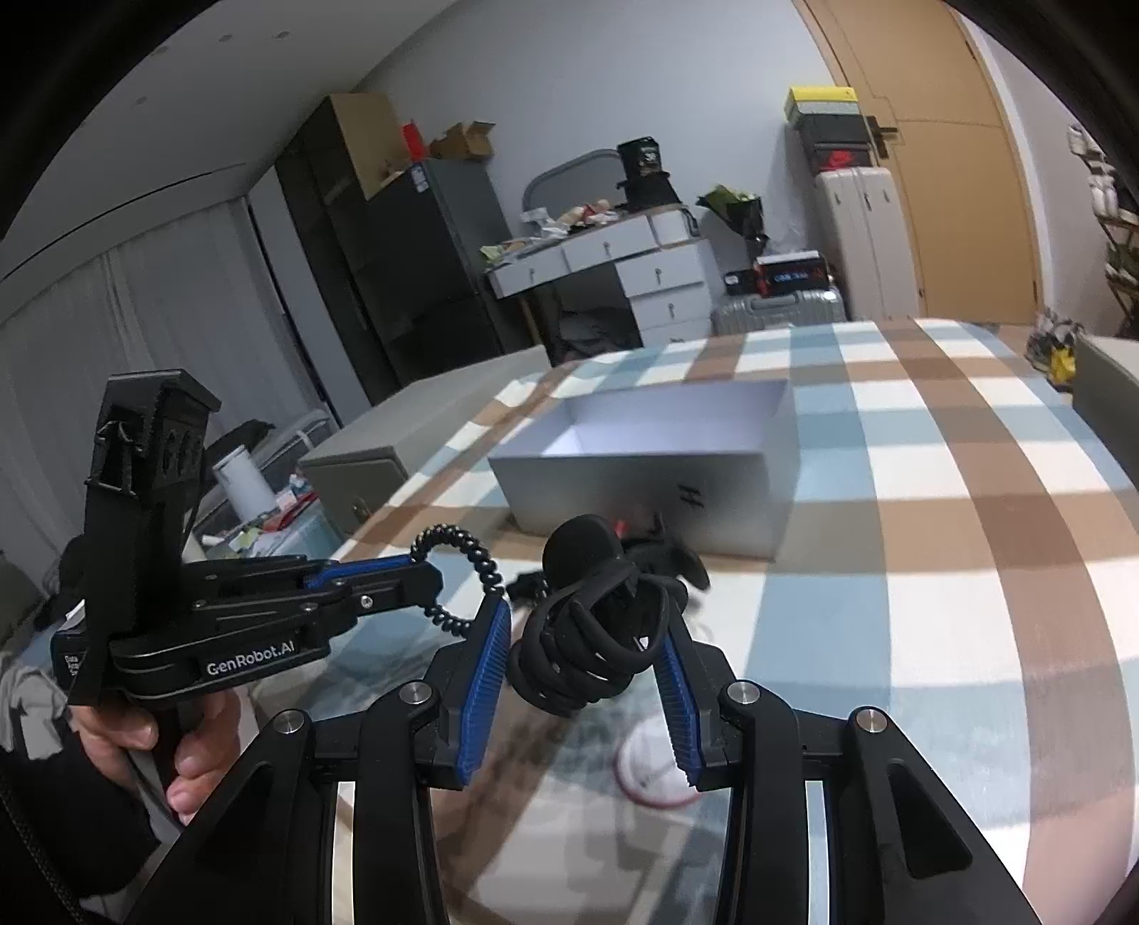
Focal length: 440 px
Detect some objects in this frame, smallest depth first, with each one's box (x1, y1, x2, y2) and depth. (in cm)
- grey open box: [489, 380, 799, 559], 19.6 cm
- white paper roll: [213, 446, 276, 522], 100.8 cm
- cardboard box: [754, 250, 830, 297], 118.5 cm
- silver suitcase: [712, 287, 846, 335], 129.1 cm
- white desk: [488, 206, 724, 346], 154.7 cm
- cardboard box: [430, 122, 495, 162], 171.9 cm
- black wardrobe: [276, 100, 531, 404], 199.7 cm

